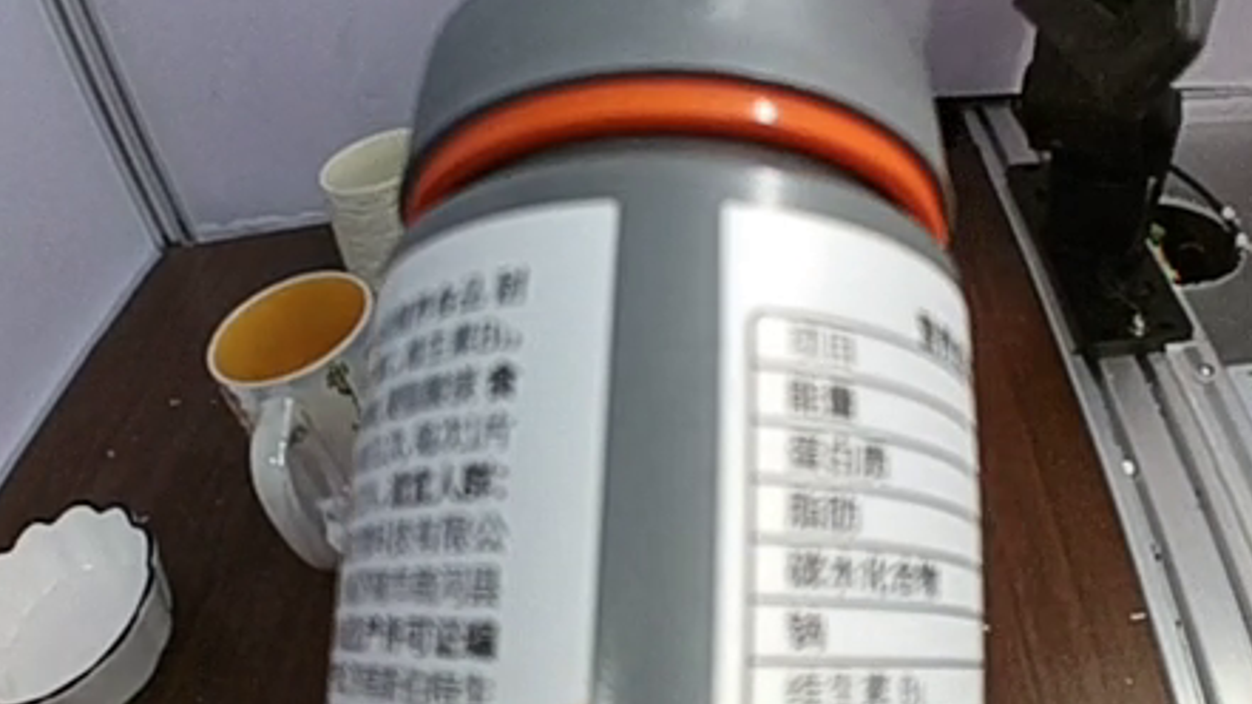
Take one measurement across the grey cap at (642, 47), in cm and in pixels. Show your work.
True size: about 4.0 cm
Endpoints: (441, 35), (923, 64)
Apparent size = sqrt((923 - 441)^2 + (64 - 35)^2) = 483 px
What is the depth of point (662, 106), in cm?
6.3
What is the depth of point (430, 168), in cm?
7.2
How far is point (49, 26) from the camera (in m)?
0.70
